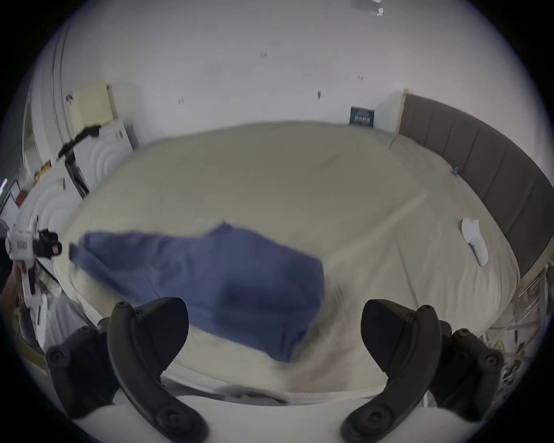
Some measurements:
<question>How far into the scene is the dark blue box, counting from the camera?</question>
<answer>87.6 cm</answer>
